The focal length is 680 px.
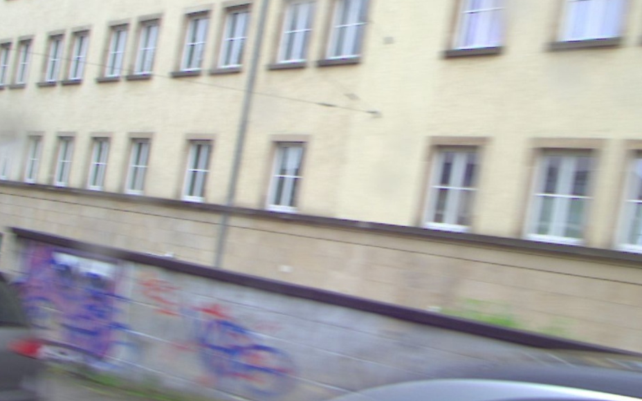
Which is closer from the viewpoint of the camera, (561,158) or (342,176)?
(561,158)

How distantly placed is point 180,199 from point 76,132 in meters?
6.84

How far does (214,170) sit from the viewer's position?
65.6 feet

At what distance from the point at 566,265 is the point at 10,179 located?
23.1 metres

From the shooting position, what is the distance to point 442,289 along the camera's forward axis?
14.4 metres

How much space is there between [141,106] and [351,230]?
10.1 meters

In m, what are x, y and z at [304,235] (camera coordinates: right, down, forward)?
(-0.41, 0.86, 17.23)

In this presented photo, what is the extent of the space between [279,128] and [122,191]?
281 inches

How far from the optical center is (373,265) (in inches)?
618

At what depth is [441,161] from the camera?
15.4 meters

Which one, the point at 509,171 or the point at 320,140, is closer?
the point at 509,171

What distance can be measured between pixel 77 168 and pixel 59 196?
4.23 ft

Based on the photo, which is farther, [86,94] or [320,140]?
[86,94]

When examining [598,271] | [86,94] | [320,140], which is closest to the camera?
[598,271]

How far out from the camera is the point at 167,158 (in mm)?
21555

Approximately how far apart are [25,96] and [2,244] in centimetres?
593

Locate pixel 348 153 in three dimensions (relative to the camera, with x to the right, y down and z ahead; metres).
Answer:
(0.67, -1.09, 16.88)

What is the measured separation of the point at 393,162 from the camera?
15945mm

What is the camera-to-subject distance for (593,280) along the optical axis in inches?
491

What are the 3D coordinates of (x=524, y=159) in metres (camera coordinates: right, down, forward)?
(4.12, -0.78, 13.90)

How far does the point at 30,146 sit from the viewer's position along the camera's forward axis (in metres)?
27.7

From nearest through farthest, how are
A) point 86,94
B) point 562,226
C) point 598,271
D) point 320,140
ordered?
point 598,271
point 562,226
point 320,140
point 86,94

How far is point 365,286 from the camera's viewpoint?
51.6 feet
